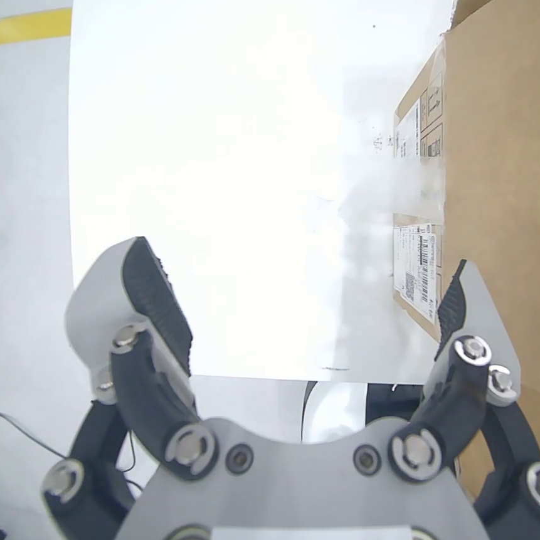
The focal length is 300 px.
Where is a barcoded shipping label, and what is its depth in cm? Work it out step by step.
Position in the image: (415, 244)
Endpoints: (414, 225), (414, 308)
Apparent span = 308 - 225 = 83 px
Physical span ~ 8.2 cm
Distance from the camera = focal length * physical span / apparent span = 300 * 8.2 / 83 = 29.6 cm
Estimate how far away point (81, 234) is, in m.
0.396
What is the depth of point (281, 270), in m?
0.392
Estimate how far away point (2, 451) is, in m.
1.069
